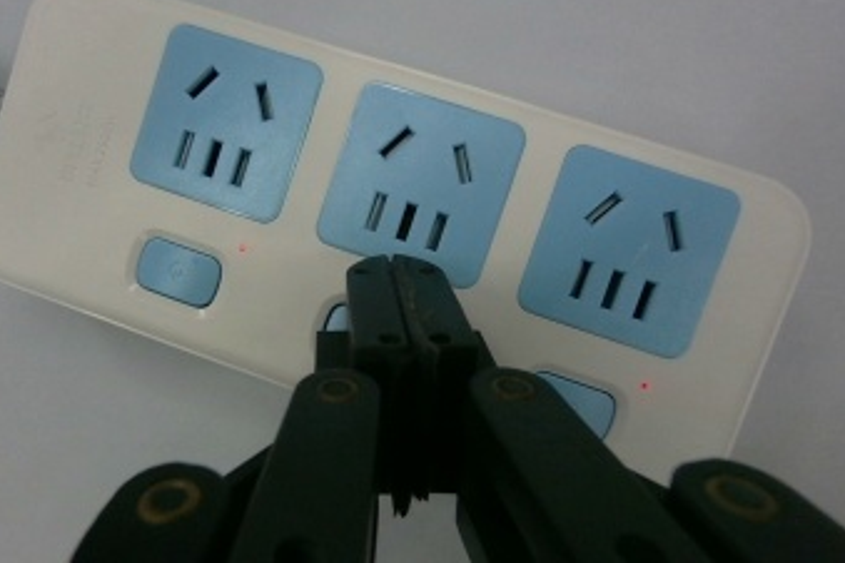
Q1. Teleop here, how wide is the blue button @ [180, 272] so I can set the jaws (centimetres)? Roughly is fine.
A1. 1 centimeter

